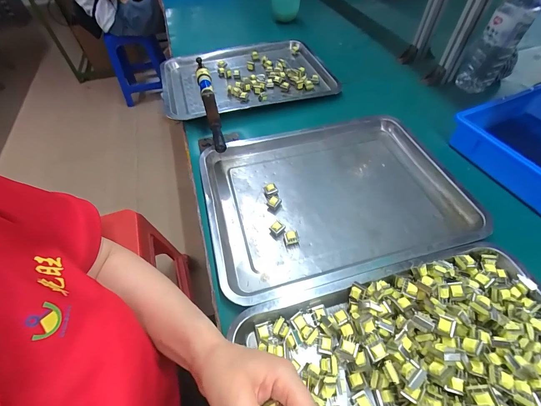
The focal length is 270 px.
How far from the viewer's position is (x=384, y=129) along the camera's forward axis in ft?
1.764

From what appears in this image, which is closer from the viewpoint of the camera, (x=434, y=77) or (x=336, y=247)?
(x=336, y=247)

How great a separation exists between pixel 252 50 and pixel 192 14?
554mm

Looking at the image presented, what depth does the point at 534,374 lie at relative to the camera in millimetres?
253

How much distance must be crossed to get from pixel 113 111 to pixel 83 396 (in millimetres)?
2126

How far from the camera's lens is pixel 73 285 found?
0.220 m

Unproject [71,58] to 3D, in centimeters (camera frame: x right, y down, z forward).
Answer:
(-140.9, -102.3, 190.8)

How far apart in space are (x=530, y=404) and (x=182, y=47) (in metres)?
1.379

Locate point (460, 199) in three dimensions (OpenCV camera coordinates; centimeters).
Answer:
(29.5, -0.5, 41.9)

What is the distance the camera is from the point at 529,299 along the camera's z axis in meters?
0.320

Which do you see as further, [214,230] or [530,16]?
[530,16]

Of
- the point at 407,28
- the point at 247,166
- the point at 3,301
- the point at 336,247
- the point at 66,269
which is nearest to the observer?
the point at 3,301

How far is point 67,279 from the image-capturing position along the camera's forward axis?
220 millimetres

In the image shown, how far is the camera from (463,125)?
1.491 feet

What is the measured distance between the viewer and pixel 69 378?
0.585ft

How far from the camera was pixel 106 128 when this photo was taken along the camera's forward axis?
1.944 m

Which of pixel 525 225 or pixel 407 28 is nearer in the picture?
pixel 525 225

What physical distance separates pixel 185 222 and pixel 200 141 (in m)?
1.296

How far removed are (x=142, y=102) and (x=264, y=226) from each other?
1.816 m

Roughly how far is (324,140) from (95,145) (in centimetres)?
202.1

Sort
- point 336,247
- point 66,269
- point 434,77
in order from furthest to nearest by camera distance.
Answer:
point 434,77
point 336,247
point 66,269

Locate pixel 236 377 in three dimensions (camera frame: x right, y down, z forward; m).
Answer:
(-0.027, 0.136, 0.211)

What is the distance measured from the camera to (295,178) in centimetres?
47.7
